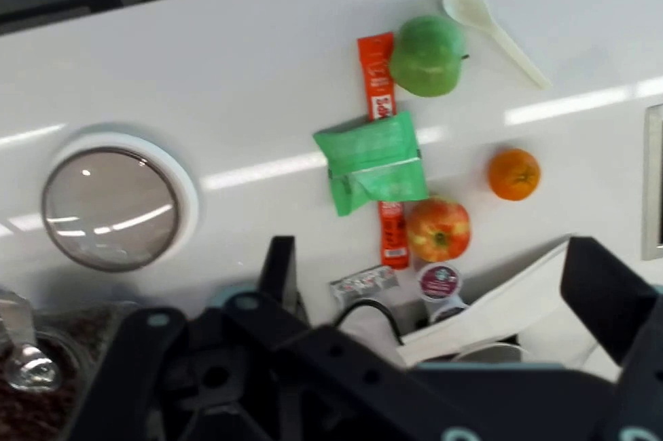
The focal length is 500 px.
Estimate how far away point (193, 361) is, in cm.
10.9
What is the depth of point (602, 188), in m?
0.55
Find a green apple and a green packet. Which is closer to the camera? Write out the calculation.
Green apple: pixel (428, 41), depth ≈ 43.1 cm
Green packet: pixel (371, 151), depth ≈ 49.1 cm
Compare the depths: 43.1 < 49.1
Closer to the camera: green apple
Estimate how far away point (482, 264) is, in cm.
57.9
